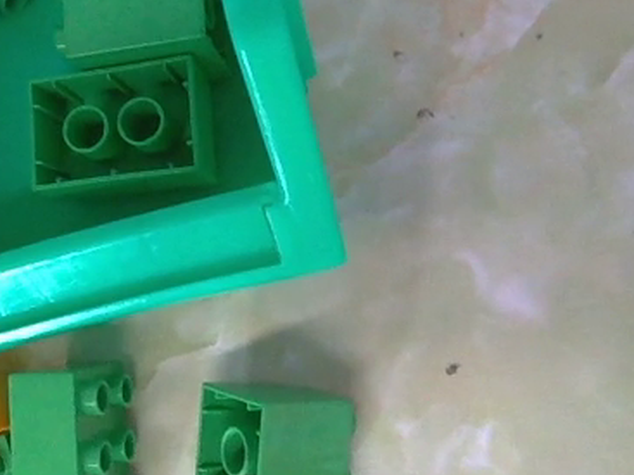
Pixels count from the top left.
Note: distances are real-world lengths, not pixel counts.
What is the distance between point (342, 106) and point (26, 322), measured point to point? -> 106 millimetres
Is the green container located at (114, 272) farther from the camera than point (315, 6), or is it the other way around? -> Point (315, 6)
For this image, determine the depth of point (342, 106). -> 199 millimetres
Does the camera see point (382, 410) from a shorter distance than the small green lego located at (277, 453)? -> No
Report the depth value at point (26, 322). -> 165 millimetres
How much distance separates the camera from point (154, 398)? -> 197 millimetres
